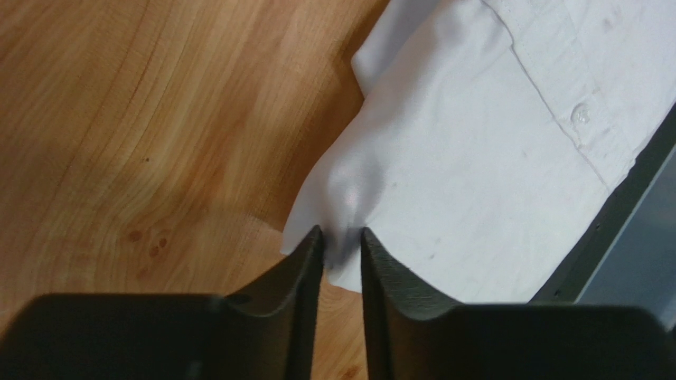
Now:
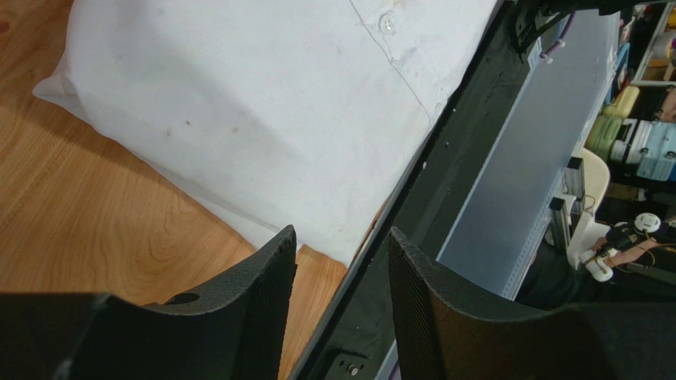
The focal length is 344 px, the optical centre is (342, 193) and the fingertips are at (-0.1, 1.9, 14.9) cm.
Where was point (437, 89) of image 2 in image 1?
[625, 163]
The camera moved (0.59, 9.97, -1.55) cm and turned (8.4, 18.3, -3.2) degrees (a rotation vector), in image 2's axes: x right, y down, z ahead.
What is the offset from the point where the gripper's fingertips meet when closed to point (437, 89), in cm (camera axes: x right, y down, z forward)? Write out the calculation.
Same point in image 1: (625, 163)
Lens distortion: small
Without the rotation = (625, 163) rotated by (-8.4, -18.3, 3.2) degrees = (475, 225)
Disparity in y = 225 - 89 = 136 px
Pixels from centre = 225 - 193 = 32 px
Depth = (focal length × move down - pixels from centre × move ahead) / disparity = (344 × 9.97 - 32 × (-1.55)) / 136 = (3429.68 - (-49.6)) / 136 = 3479.28 / 136 = 25.6 cm
Right of the camera = (x - centre x) × depth / focal length = (437 - 342) × 25.6 / 344 = 7.1 cm
Down from the camera = (y - centre y) × depth / focal length = (89 - 193) × 25.6 / 344 = -7.7 cm
Offset = (right, down, depth) - fingertips = (7.1, -7.7, 25.6) - (-0.1, 1.9, 14.9) = (7.2, -9.6, 10.7) cm
Between the fingers? no
